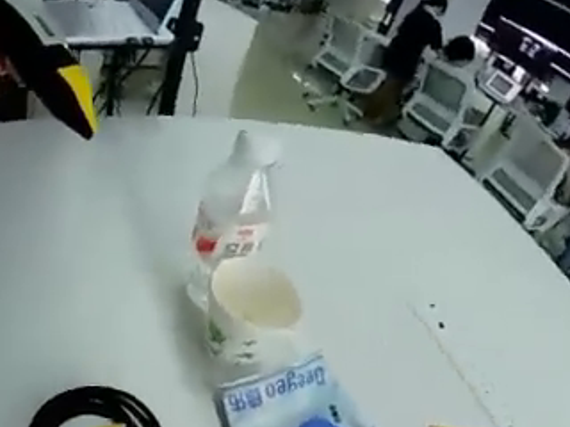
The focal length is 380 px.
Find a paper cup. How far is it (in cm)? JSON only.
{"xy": [255, 303], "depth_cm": 28.3}
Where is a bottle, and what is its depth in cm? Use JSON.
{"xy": [236, 209], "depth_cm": 27.7}
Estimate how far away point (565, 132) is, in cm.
216.5
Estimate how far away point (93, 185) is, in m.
0.430
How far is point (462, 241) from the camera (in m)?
0.634
